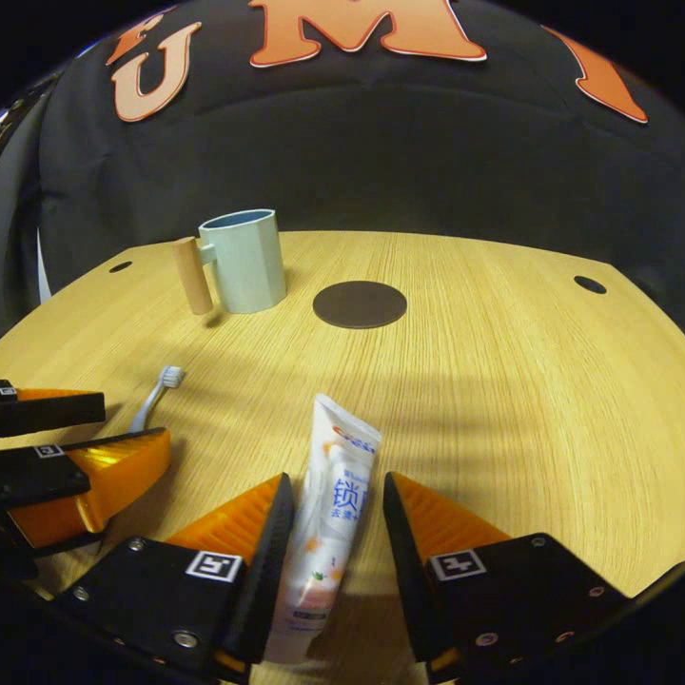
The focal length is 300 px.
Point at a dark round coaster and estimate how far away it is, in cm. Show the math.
Location: (354, 303)
Endpoints: (313, 304), (406, 304)
Apparent size = 406 - 313 = 93 px
True size ≈ 8.9 cm
Depth = focal length · true size / apparent size = 300 · 8.9 / 93 = 28.7 cm
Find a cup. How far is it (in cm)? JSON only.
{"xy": [240, 236], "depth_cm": 23.4}
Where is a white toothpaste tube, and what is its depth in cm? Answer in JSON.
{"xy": [345, 440], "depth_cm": 14.9}
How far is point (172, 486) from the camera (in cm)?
14.7
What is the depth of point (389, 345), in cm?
23.5
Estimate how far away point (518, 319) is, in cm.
25.0
